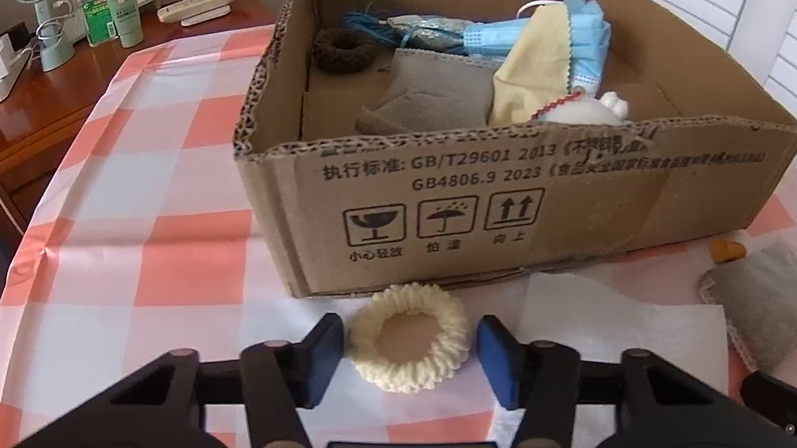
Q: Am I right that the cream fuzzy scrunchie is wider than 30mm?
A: Yes.
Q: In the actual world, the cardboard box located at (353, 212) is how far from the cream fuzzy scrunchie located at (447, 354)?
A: Between the cardboard box located at (353, 212) and the cream fuzzy scrunchie located at (447, 354), the distance is 58mm.
